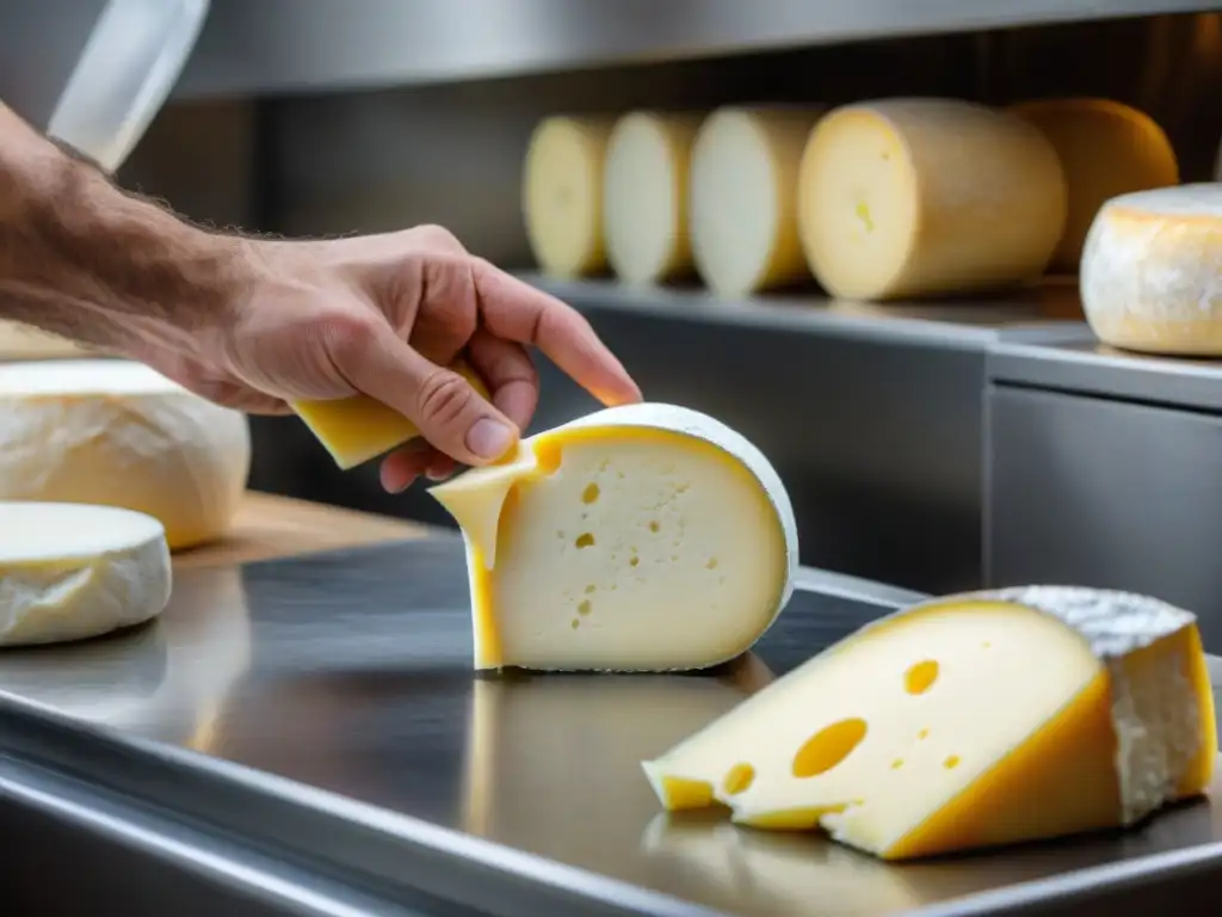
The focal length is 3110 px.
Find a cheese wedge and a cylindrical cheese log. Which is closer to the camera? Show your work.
Cheese wedge: pixel (624, 543), depth ~ 124.5 cm
Cylindrical cheese log: pixel (927, 199), depth ~ 155.2 cm
Compare the depths: 124.5 < 155.2
Closer to the camera: cheese wedge
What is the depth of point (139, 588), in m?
1.332
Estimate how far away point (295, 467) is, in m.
2.048
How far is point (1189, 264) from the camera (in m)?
1.302
